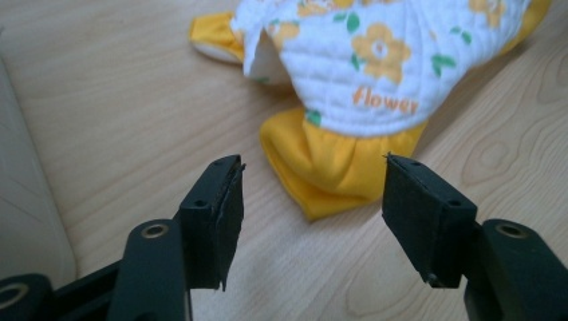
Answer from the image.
(1) Locate the baby garment and estimate the distance from the camera (inches). Write "NOT_FOUND" for anything that's not in the picture.
Solution: (374,74), 5 inches
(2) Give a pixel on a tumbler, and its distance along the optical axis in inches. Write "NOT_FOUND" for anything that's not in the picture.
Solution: NOT_FOUND
(3) Determine the additional camera distance of the point at (185,30) over the point at (545,189). Report lengths in inches. No need to be exact.
Solution: 3 inches.
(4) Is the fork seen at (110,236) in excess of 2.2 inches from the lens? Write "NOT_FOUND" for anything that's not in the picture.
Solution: NOT_FOUND
(5) Camera-wise, the point at (457,198) or the point at (30,145), which is closer?
Solution: The point at (457,198).
